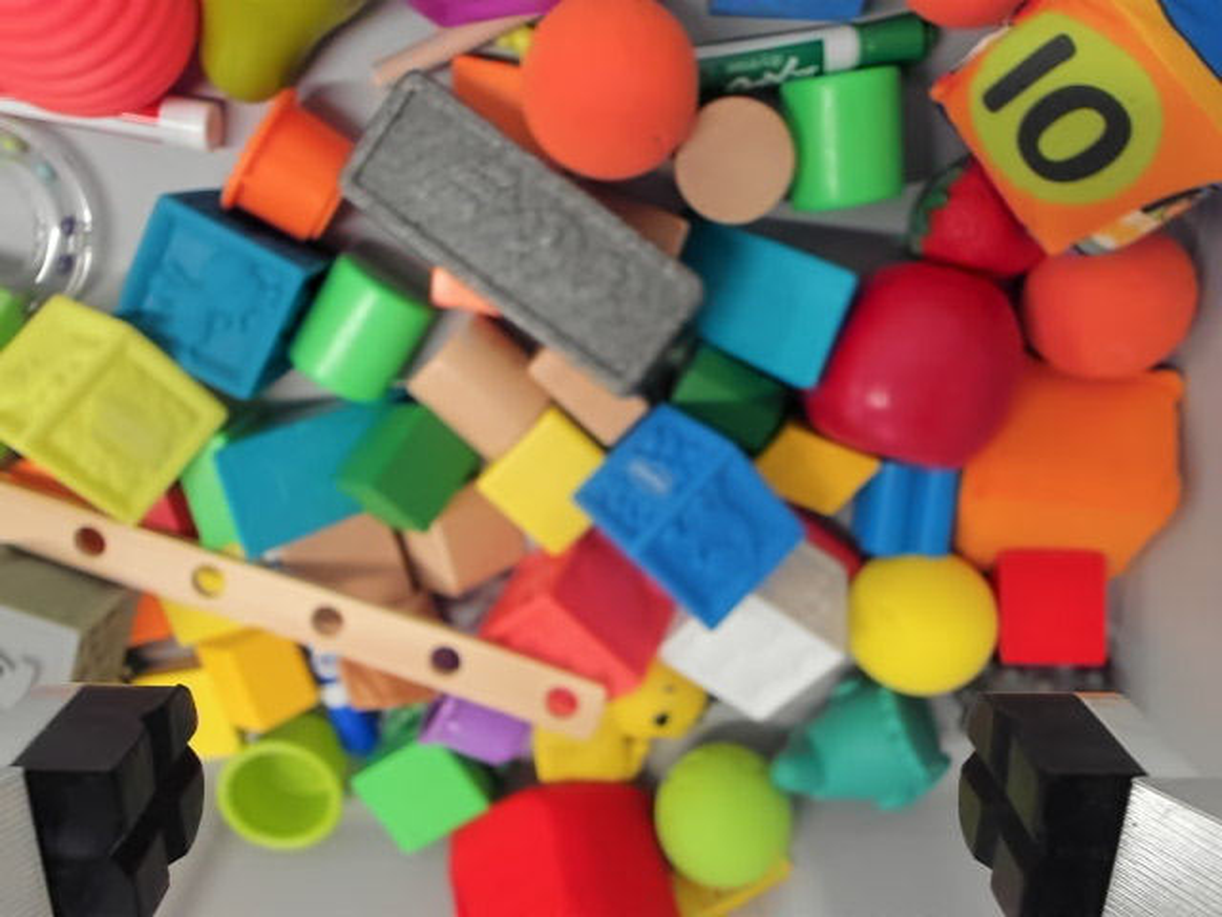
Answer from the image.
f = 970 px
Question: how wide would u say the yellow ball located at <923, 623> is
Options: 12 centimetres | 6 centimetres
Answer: 6 centimetres

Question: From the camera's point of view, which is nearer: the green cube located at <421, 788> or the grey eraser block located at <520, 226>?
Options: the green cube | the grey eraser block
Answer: the grey eraser block

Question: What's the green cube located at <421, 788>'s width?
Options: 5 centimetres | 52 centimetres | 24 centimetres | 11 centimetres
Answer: 5 centimetres

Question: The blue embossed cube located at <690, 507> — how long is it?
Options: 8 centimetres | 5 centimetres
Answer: 8 centimetres

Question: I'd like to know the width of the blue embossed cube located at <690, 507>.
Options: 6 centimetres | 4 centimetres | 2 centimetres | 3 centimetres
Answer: 6 centimetres

